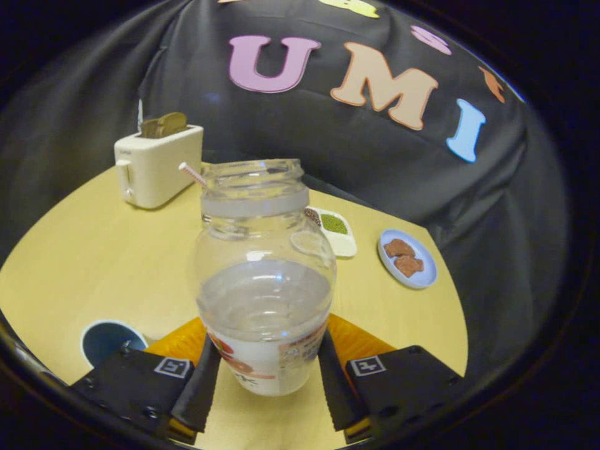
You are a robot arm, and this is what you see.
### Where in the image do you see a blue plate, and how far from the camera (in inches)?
<407, 259>, 18.1 in

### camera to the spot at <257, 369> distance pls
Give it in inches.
The spot at <257, 369> sits about 3.2 in away.

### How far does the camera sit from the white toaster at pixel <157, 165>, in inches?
The white toaster at pixel <157, 165> sits about 12.0 in away.

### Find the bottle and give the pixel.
<264, 282>

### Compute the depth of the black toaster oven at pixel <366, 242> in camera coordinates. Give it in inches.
This photo doesn't show any black toaster oven.

